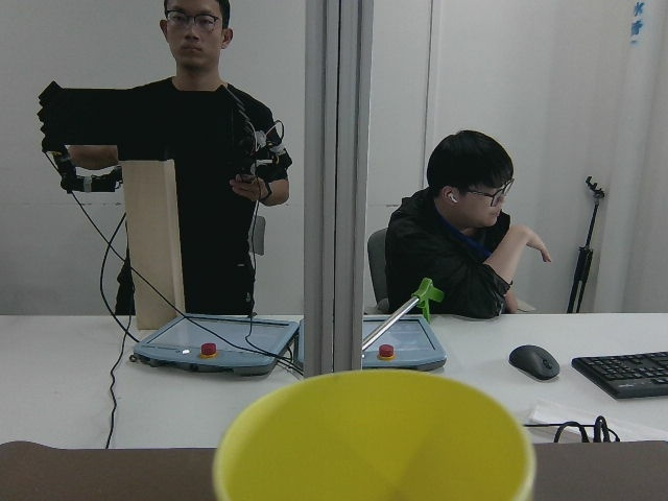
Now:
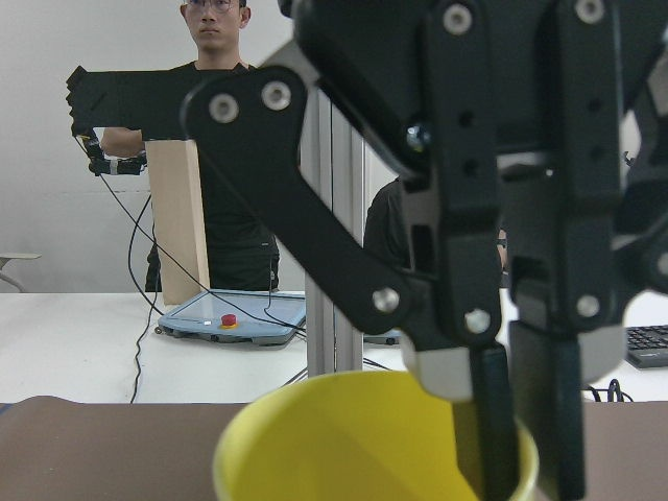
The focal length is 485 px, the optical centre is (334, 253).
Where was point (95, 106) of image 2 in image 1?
[69, 123]
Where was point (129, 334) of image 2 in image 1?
[103, 363]
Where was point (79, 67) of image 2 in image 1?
[53, 82]
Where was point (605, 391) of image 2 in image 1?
[592, 427]
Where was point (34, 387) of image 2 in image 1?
[1, 424]
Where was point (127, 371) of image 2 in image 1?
[102, 404]
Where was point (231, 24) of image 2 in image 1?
[214, 44]
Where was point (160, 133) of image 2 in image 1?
[138, 153]
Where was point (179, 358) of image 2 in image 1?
[156, 389]
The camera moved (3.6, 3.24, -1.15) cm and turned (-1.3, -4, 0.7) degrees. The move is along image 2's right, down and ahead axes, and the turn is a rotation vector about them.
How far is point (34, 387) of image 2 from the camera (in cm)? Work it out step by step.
Same point in image 1: (1, 424)
Lens distortion: small
Without the rotation = (1, 424) rotated by (1.3, 4, -0.7) degrees = (53, 408)
Shift in y = 408 - 387 = 21 px
Pixels from centre = 408 - 253 = 155 px
Depth = (focal length * move down - pixels from centre * move ahead) / shift = (485 * 3.24 - 155 * (-1.15)) / 21 = (1571.4 - (-178.25)) / 21 = 1749.65 / 21 = 83.3 cm
